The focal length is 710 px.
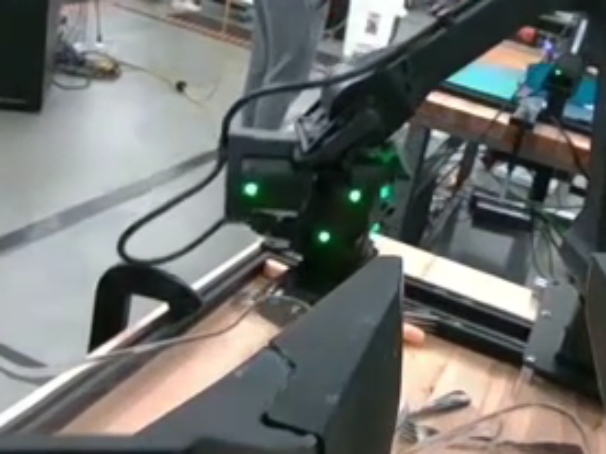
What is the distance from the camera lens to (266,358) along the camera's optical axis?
74mm

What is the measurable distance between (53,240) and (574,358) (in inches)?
88.32

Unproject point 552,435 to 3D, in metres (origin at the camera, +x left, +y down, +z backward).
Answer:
(-0.231, 0.193, -0.643)

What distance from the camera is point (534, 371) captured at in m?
0.719

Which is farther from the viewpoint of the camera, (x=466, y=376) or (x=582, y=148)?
(x=582, y=148)

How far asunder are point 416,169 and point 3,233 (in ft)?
4.760

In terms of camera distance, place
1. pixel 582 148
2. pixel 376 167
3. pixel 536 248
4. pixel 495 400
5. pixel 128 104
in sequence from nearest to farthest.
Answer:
pixel 376 167 → pixel 495 400 → pixel 582 148 → pixel 536 248 → pixel 128 104

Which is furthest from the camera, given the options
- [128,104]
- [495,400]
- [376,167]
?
[128,104]

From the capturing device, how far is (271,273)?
82.3cm

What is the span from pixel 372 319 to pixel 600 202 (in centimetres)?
62.1

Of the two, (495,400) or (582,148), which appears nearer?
(495,400)

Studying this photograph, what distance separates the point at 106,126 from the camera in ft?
12.151

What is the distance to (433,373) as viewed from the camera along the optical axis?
705mm

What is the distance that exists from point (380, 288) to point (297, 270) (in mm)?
583

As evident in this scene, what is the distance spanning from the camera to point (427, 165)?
2.233 m

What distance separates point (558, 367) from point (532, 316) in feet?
0.367

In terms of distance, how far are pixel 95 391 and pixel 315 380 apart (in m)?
0.576

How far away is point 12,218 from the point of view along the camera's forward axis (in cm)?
275.7

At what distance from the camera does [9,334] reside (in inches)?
85.33

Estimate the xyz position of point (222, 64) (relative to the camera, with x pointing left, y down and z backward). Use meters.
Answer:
(0.544, -1.158, -5.148)

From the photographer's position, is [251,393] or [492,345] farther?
[492,345]

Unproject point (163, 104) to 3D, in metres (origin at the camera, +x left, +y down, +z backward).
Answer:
(0.759, -0.701, -4.171)

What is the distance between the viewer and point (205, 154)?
11.825ft
